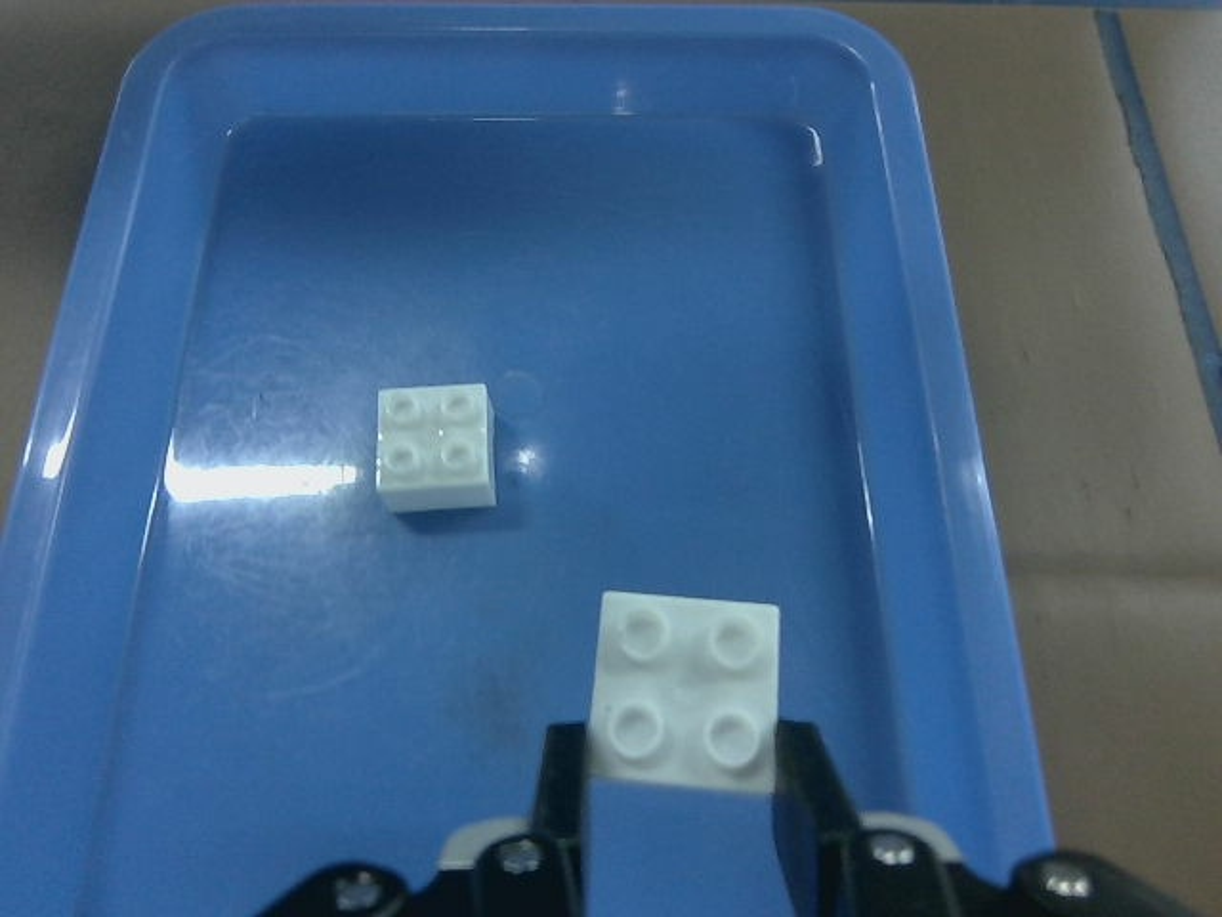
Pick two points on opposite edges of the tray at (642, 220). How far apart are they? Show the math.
Physical size ≈ 26.2 cm
Edges: (21, 472), (975, 426)
Size in pixels = √((975 - 21)² + (472 - 426)²) = 955 px
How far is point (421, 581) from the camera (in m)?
0.257
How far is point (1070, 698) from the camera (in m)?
0.246
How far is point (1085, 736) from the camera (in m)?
0.242
